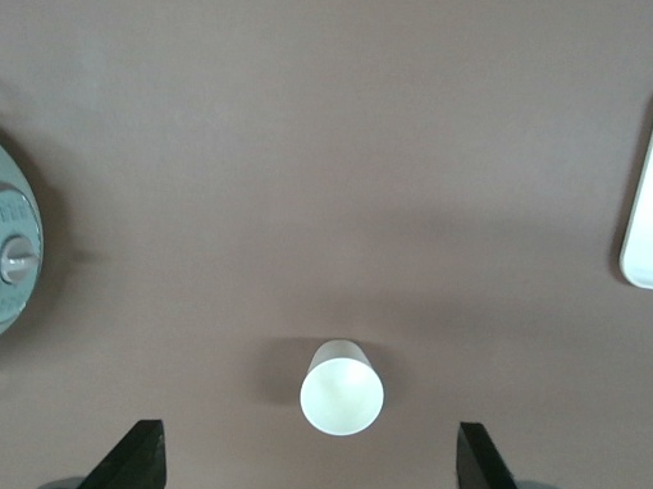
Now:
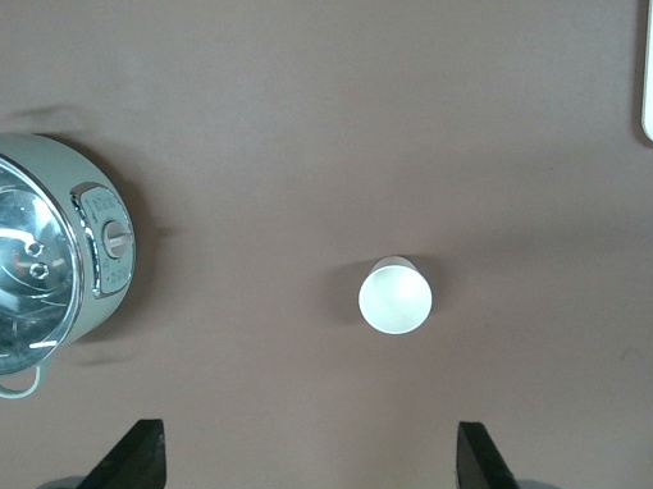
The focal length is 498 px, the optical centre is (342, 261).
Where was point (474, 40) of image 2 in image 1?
[479, 133]
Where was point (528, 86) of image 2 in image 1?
[521, 193]
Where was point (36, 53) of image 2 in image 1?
out of view
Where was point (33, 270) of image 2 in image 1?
out of view
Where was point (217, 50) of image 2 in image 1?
[198, 67]
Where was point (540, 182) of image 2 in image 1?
[512, 293]
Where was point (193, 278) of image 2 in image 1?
[105, 317]
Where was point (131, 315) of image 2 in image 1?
[13, 345]
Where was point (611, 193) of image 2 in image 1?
[577, 320]
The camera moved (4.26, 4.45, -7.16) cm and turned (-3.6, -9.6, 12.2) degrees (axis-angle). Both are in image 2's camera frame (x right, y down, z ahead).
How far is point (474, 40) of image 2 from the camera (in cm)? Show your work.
In image 1: (479, 133)
Lens distortion: small
With the camera's turn undone = (479, 133) rotated by (3.6, 9.6, -12.2) degrees = (540, 53)
Disparity in x = 540 - 474 = 66 px
Pixels from centre = 540 - 342 = 198 px
Depth = (focal length * move right - pixels from centre * move ahead) / disparity = (498 * 4.26 - 198 * (-7.16)) / 66 = (2121.48 - (-1417.68)) / 66 = 3539.16 / 66 = 53.6 cm
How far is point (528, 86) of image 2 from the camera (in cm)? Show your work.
In image 1: (521, 193)
Lens distortion: small
With the camera's turn undone = (521, 193) rotated by (3.6, 9.6, -12.2) degrees = (601, 105)
Disparity in x = 601 - 528 = 73 px
Pixels from centre = 601 - 342 = 259 px
Depth = (focal length * move right - pixels from centre * move ahead) / disparity = (498 * 4.26 - 259 * (-7.16)) / 73 = (2121.48 - (-1854.44)) / 73 = 3975.92 / 73 = 54.5 cm
